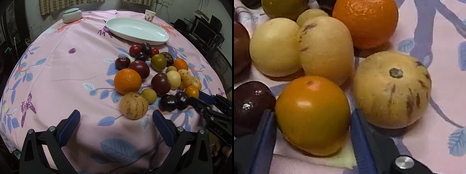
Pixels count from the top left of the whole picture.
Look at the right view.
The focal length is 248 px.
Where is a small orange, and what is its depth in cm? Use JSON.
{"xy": [314, 113], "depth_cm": 10.9}
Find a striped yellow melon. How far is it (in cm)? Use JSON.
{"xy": [392, 89], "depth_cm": 11.9}
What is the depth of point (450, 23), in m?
0.183
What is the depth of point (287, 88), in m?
0.121
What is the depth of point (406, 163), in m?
0.076
